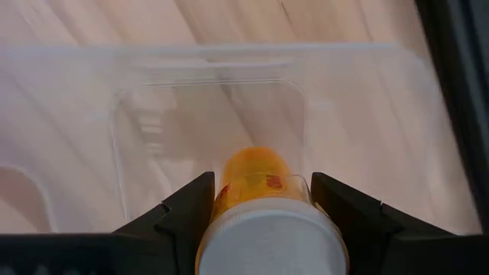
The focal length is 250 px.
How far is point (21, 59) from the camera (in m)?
0.131
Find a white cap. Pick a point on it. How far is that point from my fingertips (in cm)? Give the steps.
Where the fingertips would meet: at (266, 182), depth ≈ 10.9 cm
White cap: at (272, 237), depth ≈ 7.4 cm
Forward = object depth - fingertip depth = 7.4 - 10.9 = -3.5 cm
Right of the fingertips ≈ -0.2 cm
Down from the fingertips ≈ 1.0 cm
Distance = √(forward² + right² + down²) = √((-3.5)² + (-0.2)² + 1.0²) = 3.6 cm
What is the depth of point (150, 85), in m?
0.145
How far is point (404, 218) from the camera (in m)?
0.067
